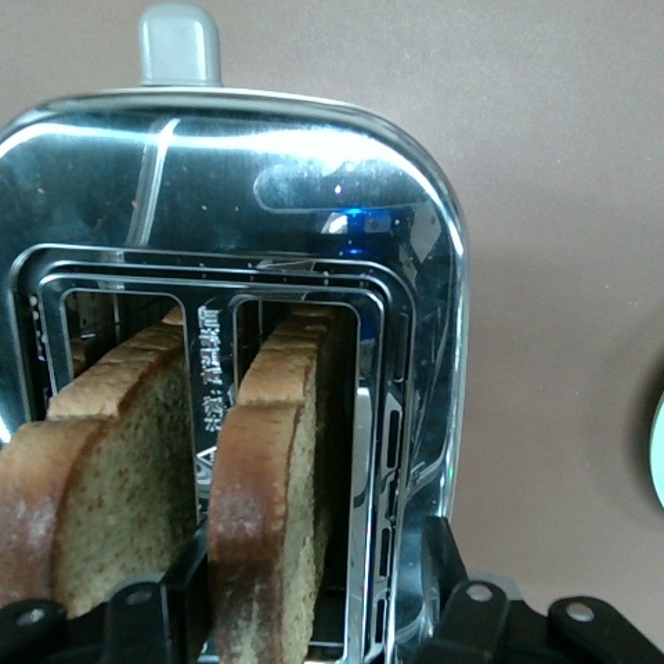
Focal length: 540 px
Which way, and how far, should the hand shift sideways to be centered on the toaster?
Left: 2.4 centimeters.
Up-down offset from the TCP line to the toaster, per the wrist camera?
Up: 9.9 centimeters.
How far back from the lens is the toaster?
About 14.3 centimeters.
